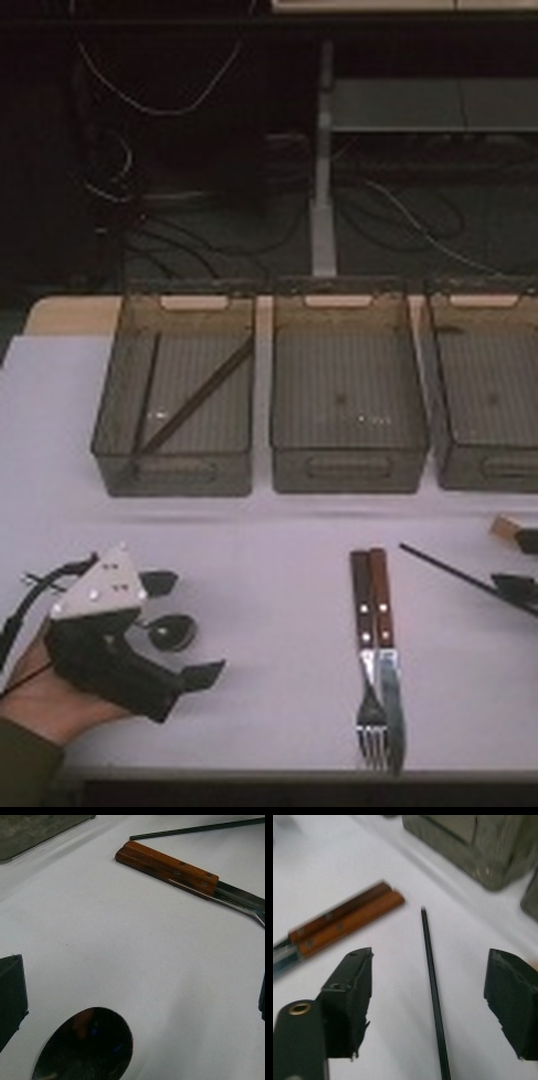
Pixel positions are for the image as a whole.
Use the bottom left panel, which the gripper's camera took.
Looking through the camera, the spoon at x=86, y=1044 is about 10.8cm away.
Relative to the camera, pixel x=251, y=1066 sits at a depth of 13.0cm.
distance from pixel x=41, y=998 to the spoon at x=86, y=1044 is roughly 4.3cm
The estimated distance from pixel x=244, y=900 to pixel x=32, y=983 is 18.7cm.
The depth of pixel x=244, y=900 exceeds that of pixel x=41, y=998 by 8.2cm.
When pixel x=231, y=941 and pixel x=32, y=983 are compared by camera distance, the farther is pixel x=231, y=941.
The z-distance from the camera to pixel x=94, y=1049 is 10.7cm.
